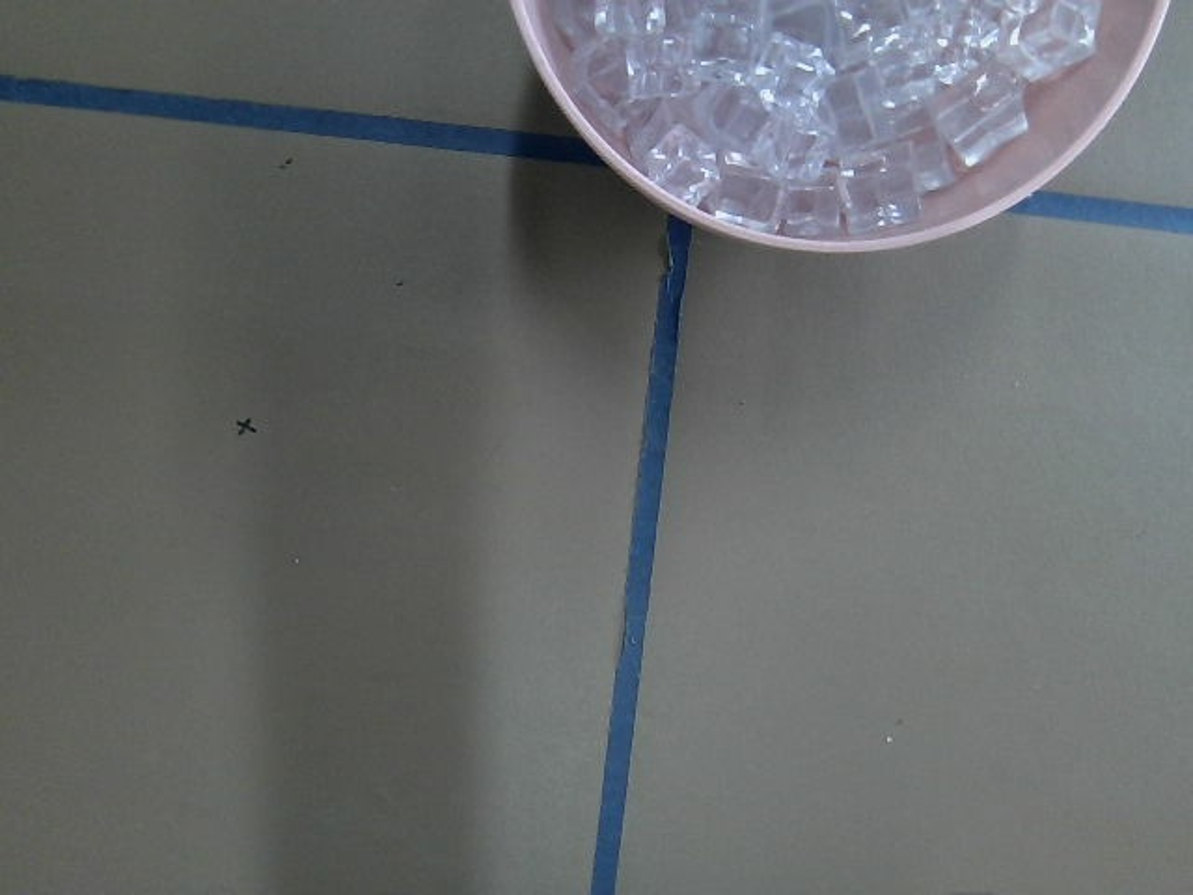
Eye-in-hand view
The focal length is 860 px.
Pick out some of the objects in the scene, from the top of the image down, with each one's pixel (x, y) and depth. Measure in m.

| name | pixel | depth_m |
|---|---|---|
| clear plastic cube | [727, 36] | 0.290 |
| clear plastic cube | [657, 66] | 0.293 |
| clear plastic cube | [599, 66] | 0.293 |
| clear plastic cube | [789, 71] | 0.290 |
| clear plastic cube | [843, 105] | 0.292 |
| clear plastic cube | [981, 112] | 0.292 |
| pink bowl | [1065, 114] | 0.277 |
| clear plastic cube | [731, 118] | 0.291 |
| clear plastic cube | [796, 144] | 0.292 |
| clear plastic cube | [677, 161] | 0.289 |
| clear plastic cube | [932, 166] | 0.296 |
| clear plastic cube | [877, 191] | 0.295 |
| clear plastic cube | [746, 194] | 0.291 |
| clear plastic cube | [808, 209] | 0.294 |

